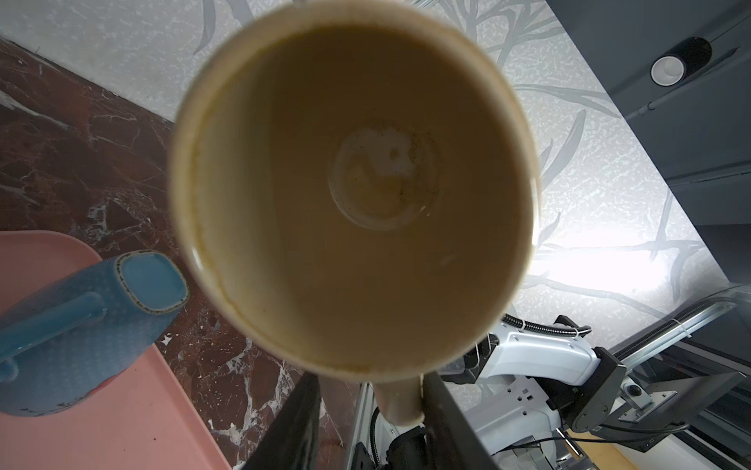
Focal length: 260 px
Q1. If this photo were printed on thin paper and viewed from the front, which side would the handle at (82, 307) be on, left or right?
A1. left

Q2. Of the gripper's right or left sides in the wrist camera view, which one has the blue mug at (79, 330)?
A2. left

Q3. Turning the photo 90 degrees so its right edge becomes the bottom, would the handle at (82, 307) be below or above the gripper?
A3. above

